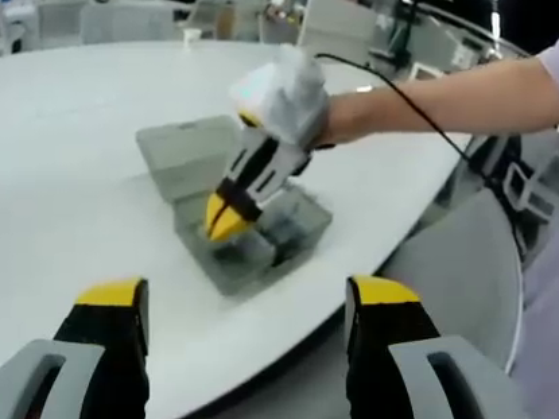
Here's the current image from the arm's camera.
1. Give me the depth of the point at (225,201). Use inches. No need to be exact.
11 inches
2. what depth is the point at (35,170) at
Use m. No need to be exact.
0.32 metres
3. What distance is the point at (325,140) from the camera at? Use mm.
281 millimetres
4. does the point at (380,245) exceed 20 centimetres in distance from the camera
Yes
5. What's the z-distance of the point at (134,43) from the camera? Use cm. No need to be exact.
93 centimetres
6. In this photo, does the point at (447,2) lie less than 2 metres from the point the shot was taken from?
No
